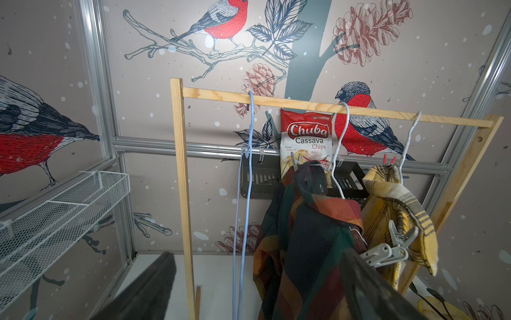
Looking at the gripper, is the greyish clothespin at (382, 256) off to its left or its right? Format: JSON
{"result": "right"}
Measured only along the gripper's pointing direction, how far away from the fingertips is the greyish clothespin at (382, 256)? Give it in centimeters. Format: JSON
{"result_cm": 6.4}
